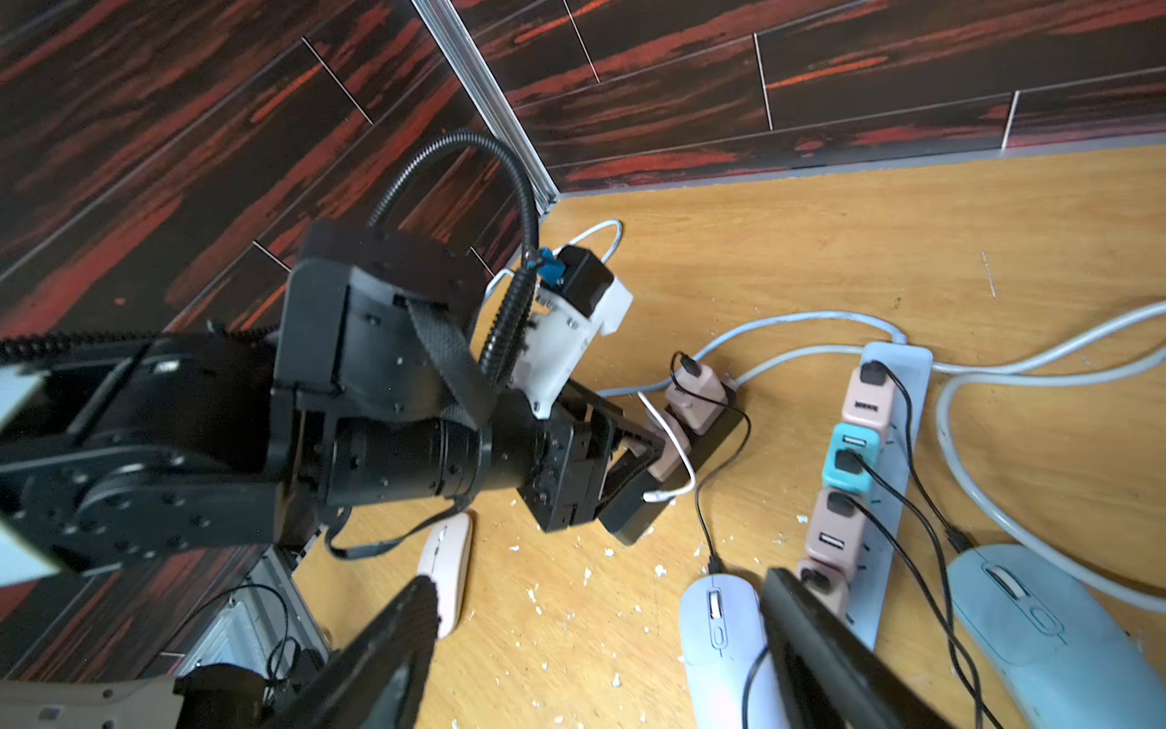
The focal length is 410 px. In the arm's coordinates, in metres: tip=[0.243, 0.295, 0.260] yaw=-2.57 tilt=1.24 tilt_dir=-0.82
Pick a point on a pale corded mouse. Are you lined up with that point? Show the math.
Pale corded mouse: pixel (718, 626)
Where the gripper would land if it went straight down: (766, 693)
Gap right in the image ≈ -0.021 m
Gap up in the image ≈ 0.034 m
Image right, in the arm's axes = (cos(yaw), sin(yaw)) = (cos(-2.57), sin(-2.57)) = (-0.841, -0.541)
Image up, in the arm's axes = (-sin(yaw), cos(yaw)) = (0.541, -0.841)
Move = gap right × image right + gap up × image up = -0.021 × (-0.841, -0.541) + 0.034 × (0.541, -0.841) = (0.036, -0.017) m
Goal = tip + move = (0.243, 0.295) + (0.036, -0.017) = (0.279, 0.278) m
Length of the move = √(0.036² + (-0.017)²) = 0.040 m
Lined up (within 0.02 m)? 0.040 ≥ 0.02, so no
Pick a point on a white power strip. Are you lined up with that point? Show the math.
White power strip: pixel (914, 361)
Where the gripper would land if it went straight down: (766, 693)
Gap right in the image ≈ 0.156 m
Gap up in the image ≈ 0.181 m
Image right, in the arm's axes = (cos(yaw), sin(yaw)) = (cos(-2.57), sin(-2.57)) = (-0.841, -0.541)
Image up, in the arm's axes = (-sin(yaw), cos(yaw)) = (0.541, -0.841)
Move = gap right × image right + gap up × image up = 0.156 × (-0.841, -0.541) + 0.181 × (0.541, -0.841) = (-0.033, -0.237) m
Goal = tip + move = (0.243, 0.295) + (-0.033, -0.237) = (0.210, 0.058) m
Length of the move = √((-0.033)² + (-0.237)²) = 0.239 m
Lined up (within 0.02 m)? 0.239 ≥ 0.02, so no
